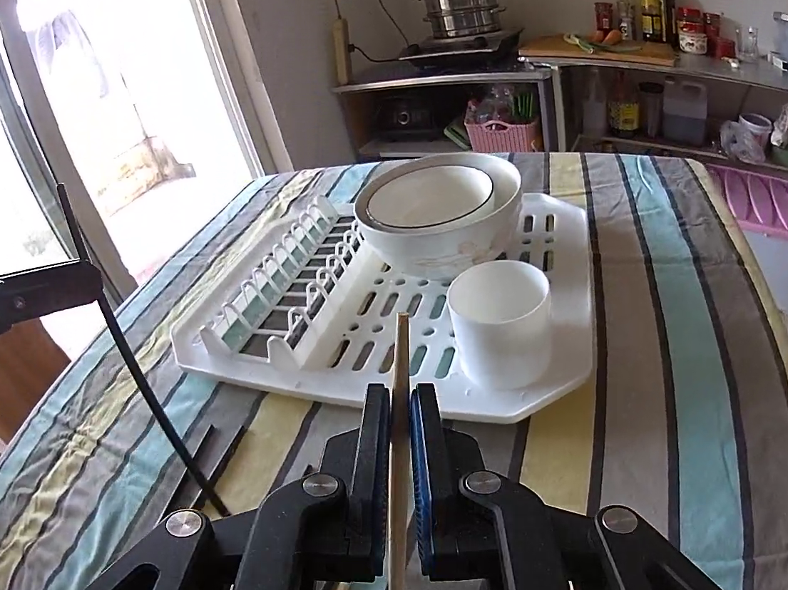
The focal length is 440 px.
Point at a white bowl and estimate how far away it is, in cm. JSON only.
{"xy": [443, 251], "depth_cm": 34.3}
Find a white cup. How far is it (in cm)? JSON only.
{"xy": [498, 303], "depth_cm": 29.6}
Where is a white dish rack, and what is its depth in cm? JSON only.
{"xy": [300, 319], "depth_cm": 39.8}
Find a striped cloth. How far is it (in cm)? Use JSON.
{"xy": [689, 425], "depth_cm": 23.2}
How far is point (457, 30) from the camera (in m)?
1.21
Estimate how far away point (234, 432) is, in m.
0.32
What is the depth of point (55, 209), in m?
0.84
